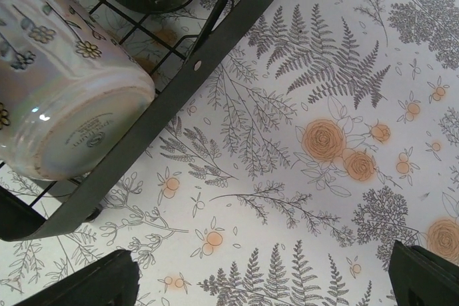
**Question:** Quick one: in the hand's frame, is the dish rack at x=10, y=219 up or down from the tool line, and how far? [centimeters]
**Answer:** Down 3.9 centimetres.

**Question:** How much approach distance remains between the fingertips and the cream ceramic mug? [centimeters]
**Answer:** 6.8 centimetres.

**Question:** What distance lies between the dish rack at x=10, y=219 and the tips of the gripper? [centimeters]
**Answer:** 18.5 centimetres.

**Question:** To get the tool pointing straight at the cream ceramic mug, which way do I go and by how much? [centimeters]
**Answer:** Left 10.1 centimetres, up 4.4 centimetres.

